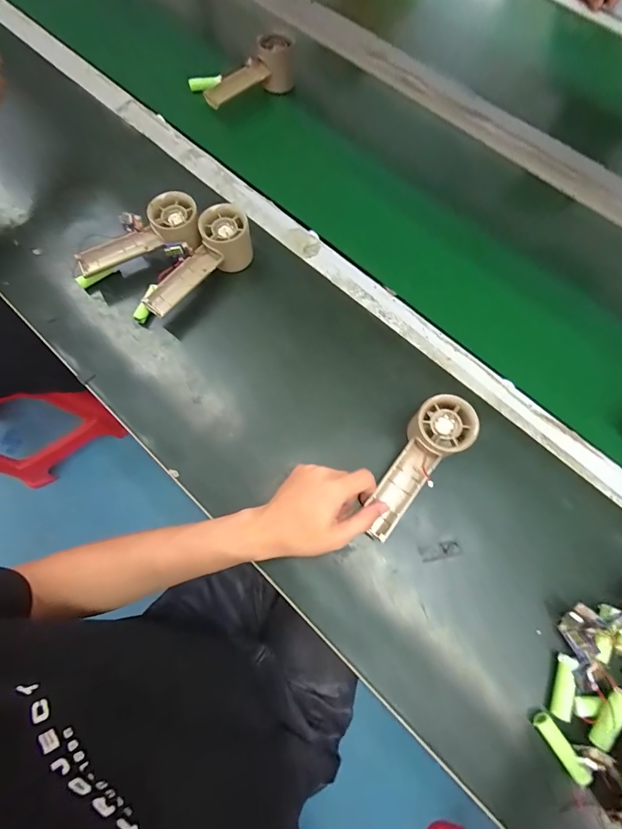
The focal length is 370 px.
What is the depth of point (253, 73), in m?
0.527
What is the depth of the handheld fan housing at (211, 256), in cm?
44.9
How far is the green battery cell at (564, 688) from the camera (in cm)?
33.2
